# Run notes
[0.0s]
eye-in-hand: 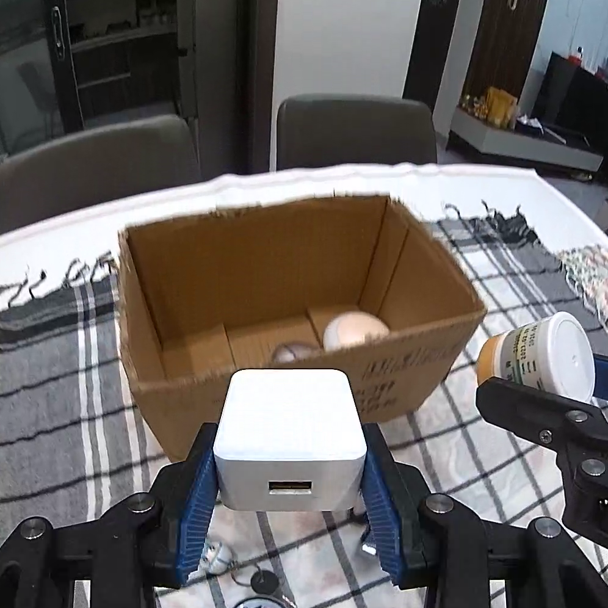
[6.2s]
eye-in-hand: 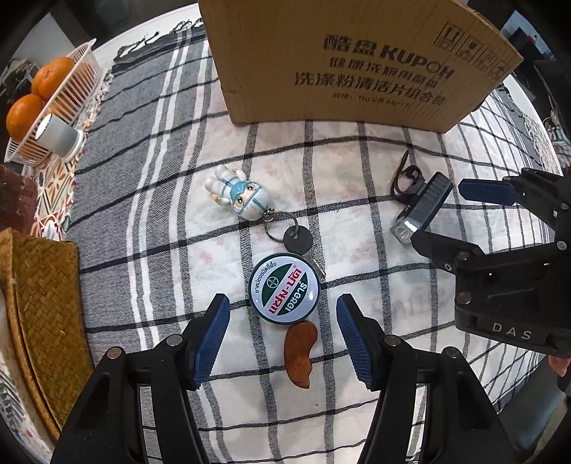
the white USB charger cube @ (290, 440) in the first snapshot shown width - 4.3 centimeters.
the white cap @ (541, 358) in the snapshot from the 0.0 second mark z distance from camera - 11.4 centimeters.
